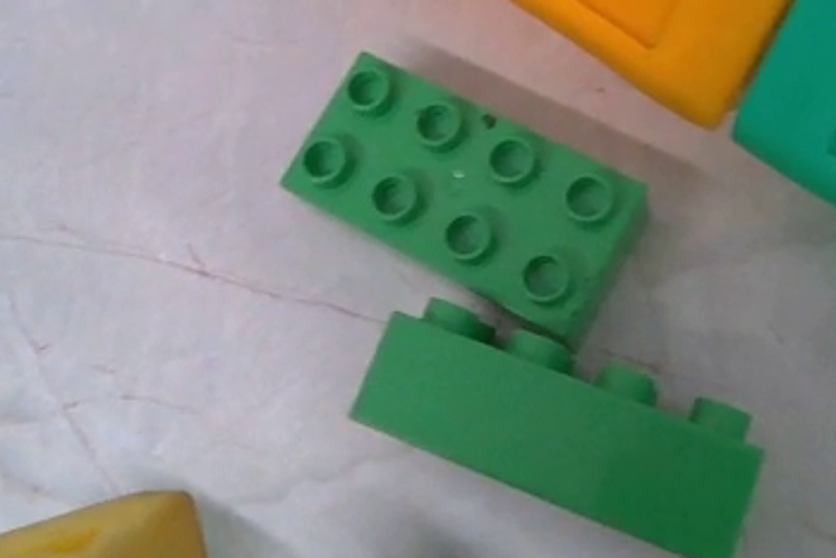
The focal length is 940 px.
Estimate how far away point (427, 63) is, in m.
0.205
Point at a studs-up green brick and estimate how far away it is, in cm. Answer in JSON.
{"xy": [516, 216], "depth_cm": 17.0}
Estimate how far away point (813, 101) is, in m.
0.144
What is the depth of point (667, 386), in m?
0.176
